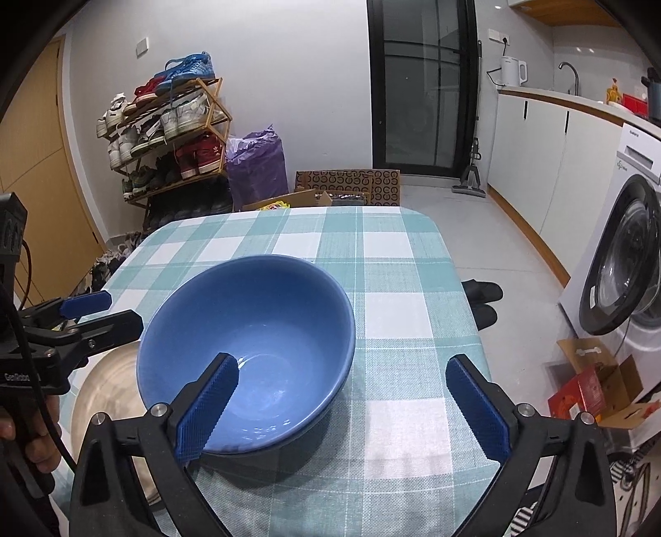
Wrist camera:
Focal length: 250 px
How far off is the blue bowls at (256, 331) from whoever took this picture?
9.4 in.
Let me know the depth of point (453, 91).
49.0 in.
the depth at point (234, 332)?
9.2 in.
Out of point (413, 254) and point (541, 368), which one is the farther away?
Point (541, 368).
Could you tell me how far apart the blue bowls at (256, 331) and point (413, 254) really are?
10.2 in.
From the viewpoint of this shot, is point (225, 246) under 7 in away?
No.
